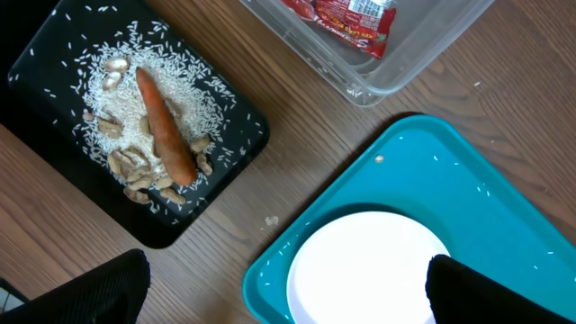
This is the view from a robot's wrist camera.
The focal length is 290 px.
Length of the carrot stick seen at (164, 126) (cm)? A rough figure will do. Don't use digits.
Thirteen centimetres
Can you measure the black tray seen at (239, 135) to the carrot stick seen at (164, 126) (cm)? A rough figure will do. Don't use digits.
Eight centimetres
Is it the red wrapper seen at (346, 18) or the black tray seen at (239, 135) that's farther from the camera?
The black tray
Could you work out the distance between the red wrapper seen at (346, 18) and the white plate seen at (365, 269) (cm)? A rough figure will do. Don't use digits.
Twenty-seven centimetres
